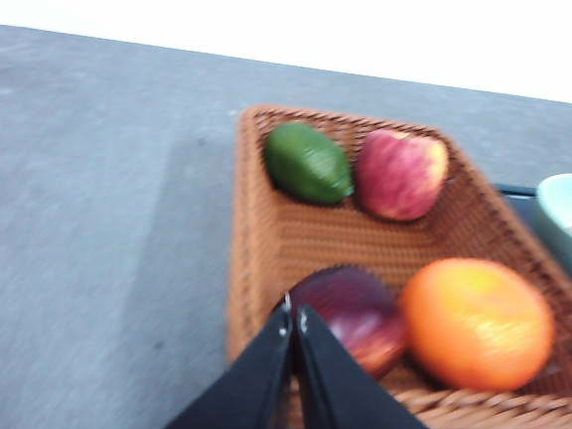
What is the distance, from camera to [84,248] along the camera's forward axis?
315 mm

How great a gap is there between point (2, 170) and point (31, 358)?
195 mm

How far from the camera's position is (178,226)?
34.9cm

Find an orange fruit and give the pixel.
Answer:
(477, 323)

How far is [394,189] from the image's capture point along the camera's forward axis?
0.341 metres

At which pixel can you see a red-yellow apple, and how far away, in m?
(400, 174), 0.336 m

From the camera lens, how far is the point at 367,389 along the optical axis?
83 millimetres

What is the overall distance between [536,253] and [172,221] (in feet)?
0.841

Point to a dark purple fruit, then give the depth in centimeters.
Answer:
(351, 316), 20.8 centimeters

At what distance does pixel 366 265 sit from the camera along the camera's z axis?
32.8cm

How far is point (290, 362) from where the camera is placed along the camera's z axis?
0.351 feet

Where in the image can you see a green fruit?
(309, 162)

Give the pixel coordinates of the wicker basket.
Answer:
[241,271]

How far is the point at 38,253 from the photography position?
0.305 m

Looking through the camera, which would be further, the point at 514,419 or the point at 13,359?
the point at 13,359

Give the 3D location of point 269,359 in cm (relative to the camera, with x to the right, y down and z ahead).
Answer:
(-0.3, 3.0, 9.4)

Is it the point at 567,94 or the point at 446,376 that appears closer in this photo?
the point at 446,376

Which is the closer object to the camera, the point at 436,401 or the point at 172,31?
the point at 436,401

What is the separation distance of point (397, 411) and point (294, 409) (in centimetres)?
10.5

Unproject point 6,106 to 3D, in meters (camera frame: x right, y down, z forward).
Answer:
(-0.277, -0.107, 0.458)

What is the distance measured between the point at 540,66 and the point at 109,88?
0.655m

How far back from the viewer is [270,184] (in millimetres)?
379
